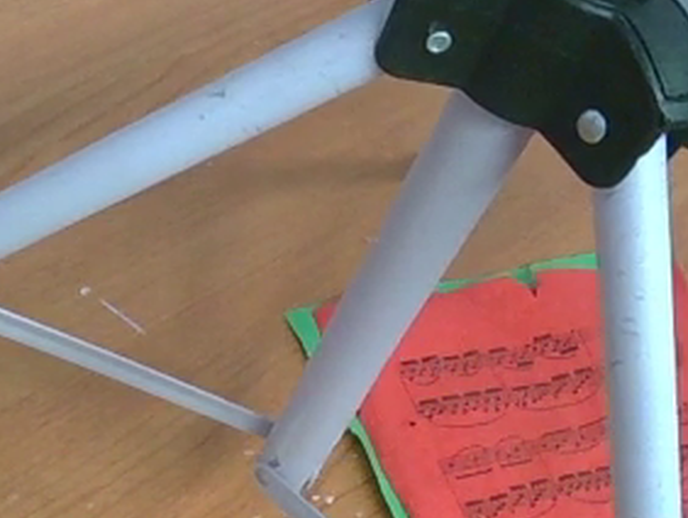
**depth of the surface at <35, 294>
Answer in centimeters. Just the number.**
38.1

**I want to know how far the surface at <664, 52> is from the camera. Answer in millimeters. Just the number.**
168

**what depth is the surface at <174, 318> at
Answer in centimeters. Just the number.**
39.6

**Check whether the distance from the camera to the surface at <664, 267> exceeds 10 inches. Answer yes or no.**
No.

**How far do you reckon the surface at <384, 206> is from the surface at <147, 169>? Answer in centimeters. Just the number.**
28.9

